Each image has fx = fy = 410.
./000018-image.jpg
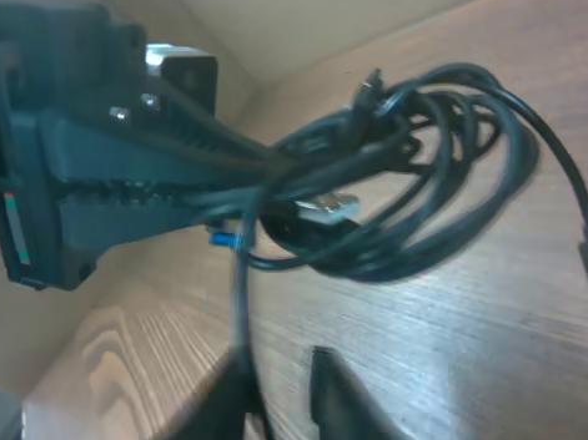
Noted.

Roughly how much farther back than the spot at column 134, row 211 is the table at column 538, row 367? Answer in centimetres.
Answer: 7.5cm.
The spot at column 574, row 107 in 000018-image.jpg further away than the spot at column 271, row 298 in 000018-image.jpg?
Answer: Nope.
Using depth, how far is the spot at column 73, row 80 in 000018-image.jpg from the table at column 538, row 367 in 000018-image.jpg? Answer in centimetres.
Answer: 24.6cm.
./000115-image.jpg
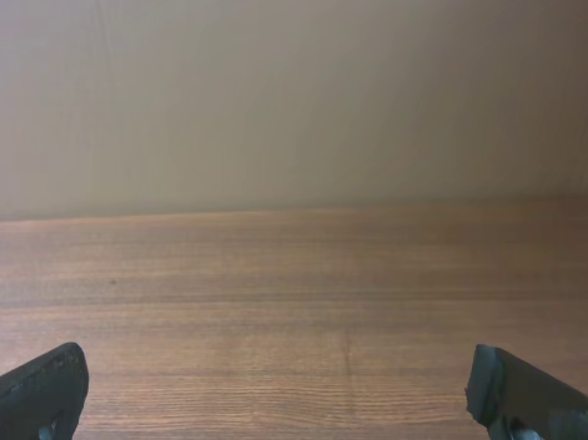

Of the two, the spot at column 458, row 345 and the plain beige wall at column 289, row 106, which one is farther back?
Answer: The plain beige wall at column 289, row 106.
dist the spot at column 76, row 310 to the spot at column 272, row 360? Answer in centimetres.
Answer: 22.3cm.
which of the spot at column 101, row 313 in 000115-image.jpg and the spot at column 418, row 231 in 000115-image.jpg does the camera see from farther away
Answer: The spot at column 418, row 231 in 000115-image.jpg.
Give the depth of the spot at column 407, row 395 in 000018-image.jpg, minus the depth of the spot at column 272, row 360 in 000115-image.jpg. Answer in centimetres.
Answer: -10.3cm.
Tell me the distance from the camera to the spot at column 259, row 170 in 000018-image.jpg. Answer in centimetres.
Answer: 13.9cm.
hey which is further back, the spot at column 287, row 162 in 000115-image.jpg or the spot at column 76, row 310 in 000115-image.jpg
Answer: The spot at column 287, row 162 in 000115-image.jpg.
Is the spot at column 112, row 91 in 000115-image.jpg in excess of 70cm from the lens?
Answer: Nope.
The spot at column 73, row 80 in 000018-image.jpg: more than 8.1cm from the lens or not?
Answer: Yep.
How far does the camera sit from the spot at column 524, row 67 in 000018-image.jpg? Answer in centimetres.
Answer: 35.7cm.
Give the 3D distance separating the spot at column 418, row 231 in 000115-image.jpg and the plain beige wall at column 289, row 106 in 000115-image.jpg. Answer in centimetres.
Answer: 25.2cm.
